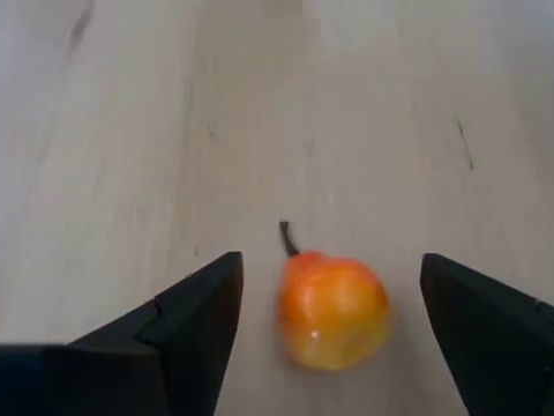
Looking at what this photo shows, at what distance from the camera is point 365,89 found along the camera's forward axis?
0.522 feet

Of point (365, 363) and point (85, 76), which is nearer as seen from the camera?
point (365, 363)

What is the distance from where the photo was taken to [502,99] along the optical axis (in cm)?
15.9

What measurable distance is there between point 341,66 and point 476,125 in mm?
63

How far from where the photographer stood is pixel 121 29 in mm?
170

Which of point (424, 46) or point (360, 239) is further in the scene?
point (424, 46)

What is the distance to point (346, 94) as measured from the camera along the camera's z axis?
0.158m

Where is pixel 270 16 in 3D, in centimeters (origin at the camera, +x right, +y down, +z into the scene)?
(-0.3, -9.0, 17.6)

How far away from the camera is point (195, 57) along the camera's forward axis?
164 millimetres

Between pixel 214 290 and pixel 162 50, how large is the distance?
0.125m

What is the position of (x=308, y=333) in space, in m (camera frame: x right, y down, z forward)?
(0.008, 0.032, 0.096)

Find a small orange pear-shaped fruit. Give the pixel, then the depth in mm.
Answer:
(332, 309), 96 mm

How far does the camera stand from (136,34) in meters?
0.169

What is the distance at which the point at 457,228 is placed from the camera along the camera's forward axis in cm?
13.4

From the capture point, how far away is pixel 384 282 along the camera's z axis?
126mm

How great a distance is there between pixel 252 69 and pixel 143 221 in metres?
0.079

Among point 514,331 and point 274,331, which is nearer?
point 514,331

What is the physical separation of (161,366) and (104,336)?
0.037 ft
